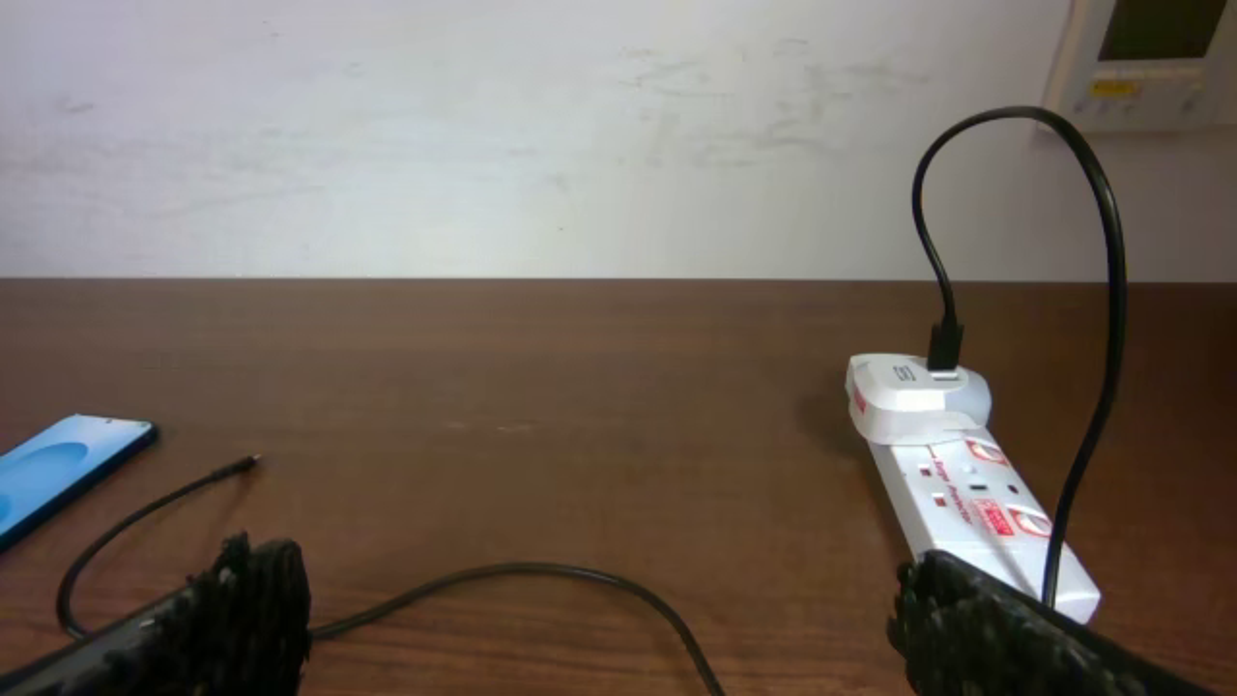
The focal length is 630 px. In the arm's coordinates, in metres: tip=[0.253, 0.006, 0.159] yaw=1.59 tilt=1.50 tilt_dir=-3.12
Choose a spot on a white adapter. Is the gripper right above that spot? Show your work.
White adapter: pixel (973, 515)
Going straight down, the gripper lands: below the picture
Error right in the picture ~ 0.169 m
Error up in the picture ~ 0.160 m
Picture right, in the arm's axes = (cos(yaw), sin(yaw)) = (cos(1.59), sin(1.59)) = (-0.019, 1.000)
Picture up, in the arm's axes = (-sin(yaw), cos(yaw)) = (-1.000, -0.019)
Move = error right * picture right + error up * picture up = 0.169 * (-0.019, 1.000) + 0.160 * (-1.000, -0.019) = (-0.163, 0.166) m
Target = tip + move = (0.253, 0.006) + (-0.163, 0.166) = (0.090, 0.172) m
Distance to move = sqrt((-0.163)**2 + 0.166**2) = 0.233 m
Lined up (within 0.02 m)? 0.233 >= 0.02, so no
